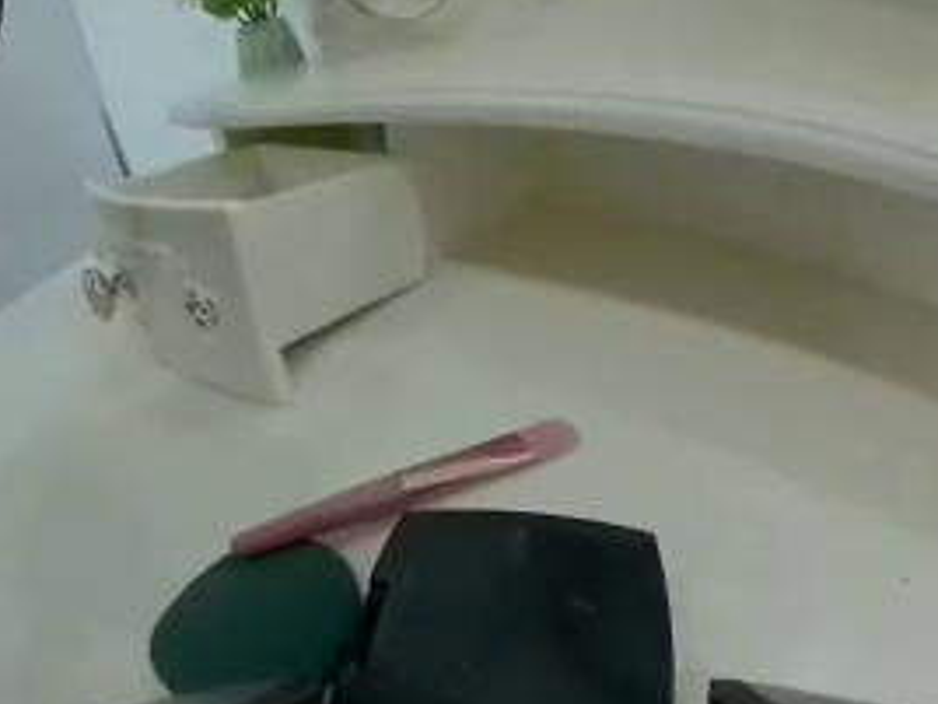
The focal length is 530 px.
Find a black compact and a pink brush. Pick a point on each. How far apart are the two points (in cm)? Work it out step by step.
Black compact: at (512, 667), depth ≈ 10.1 cm
Pink brush: at (411, 488), depth ≈ 15.3 cm
Gap across the image ≈ 4.1 cm
Depth gap = 15.3 - 10.1 = 5.2 cm
Straight-line distance = √(gap across the image² + depth gap²) = √(4.1² + 5.2²) = 6.6 cm
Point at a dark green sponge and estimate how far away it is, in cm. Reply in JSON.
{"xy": [253, 621], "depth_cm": 12.4}
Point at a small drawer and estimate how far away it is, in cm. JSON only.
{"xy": [260, 257], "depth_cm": 16.8}
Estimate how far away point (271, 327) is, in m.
0.18
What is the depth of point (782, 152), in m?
0.13
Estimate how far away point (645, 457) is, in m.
0.16
